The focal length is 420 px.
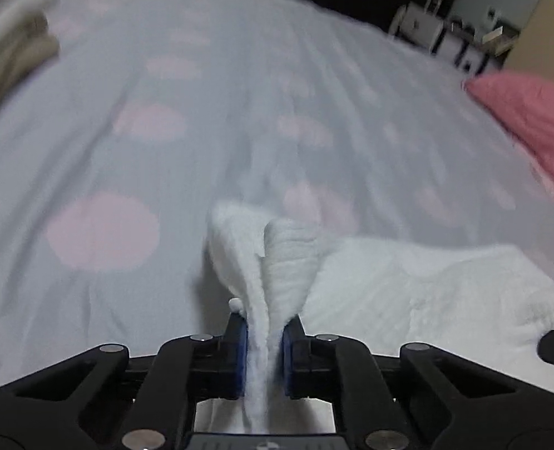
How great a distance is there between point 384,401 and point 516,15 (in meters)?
2.29

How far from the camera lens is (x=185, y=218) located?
0.966 feet

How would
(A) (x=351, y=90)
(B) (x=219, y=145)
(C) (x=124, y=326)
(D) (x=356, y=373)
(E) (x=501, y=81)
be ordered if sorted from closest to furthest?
1. (D) (x=356, y=373)
2. (C) (x=124, y=326)
3. (B) (x=219, y=145)
4. (A) (x=351, y=90)
5. (E) (x=501, y=81)

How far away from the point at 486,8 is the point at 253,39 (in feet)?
6.41

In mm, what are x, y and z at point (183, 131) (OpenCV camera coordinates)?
(-90, -89, 381)

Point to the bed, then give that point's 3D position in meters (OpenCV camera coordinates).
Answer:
[209, 83], at (-0.083, -0.174, 0.484)

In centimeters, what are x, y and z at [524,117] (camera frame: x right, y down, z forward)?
(65.4, -28.1, 92.1)

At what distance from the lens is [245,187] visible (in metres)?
0.35

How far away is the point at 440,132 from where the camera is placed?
2.307 ft

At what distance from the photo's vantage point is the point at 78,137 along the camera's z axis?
0.31 meters

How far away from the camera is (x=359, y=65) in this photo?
838 mm

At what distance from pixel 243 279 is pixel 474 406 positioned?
0.326ft

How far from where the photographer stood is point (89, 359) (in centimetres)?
8.5

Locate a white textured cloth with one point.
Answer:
(431, 289)

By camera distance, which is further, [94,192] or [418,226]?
[418,226]

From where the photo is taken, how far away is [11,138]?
0.28 m

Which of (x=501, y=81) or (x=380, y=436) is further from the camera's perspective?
(x=501, y=81)

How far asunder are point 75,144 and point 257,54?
42.1cm

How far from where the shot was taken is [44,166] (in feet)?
0.90
